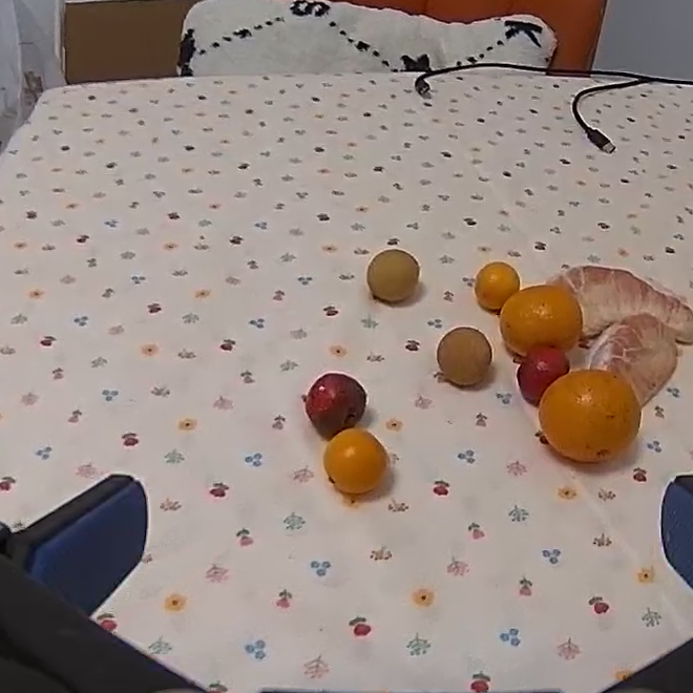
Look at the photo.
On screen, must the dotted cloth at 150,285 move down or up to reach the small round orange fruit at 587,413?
Down
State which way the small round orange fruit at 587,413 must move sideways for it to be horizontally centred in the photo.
Left
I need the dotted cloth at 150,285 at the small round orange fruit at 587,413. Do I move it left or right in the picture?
Right
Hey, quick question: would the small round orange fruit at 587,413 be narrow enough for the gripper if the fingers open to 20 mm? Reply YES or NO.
NO
